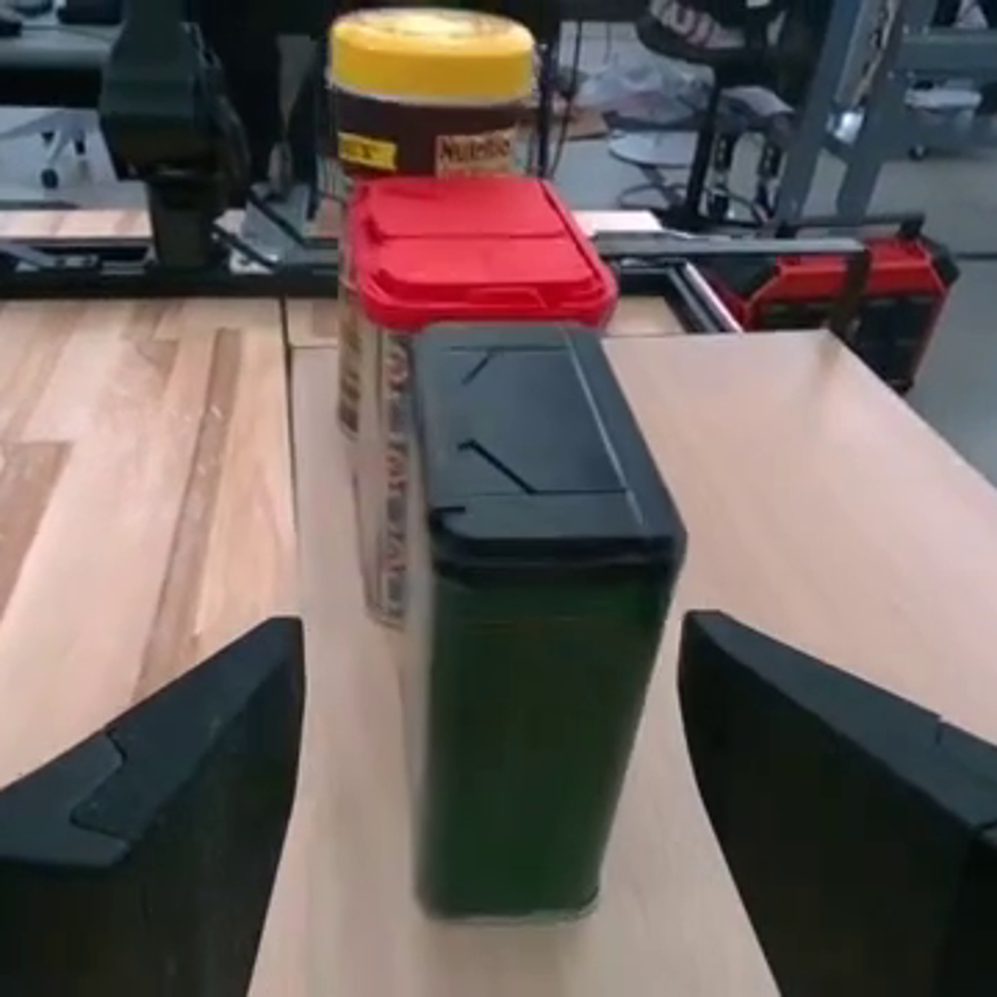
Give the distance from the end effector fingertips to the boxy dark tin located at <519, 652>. 0.4 cm.
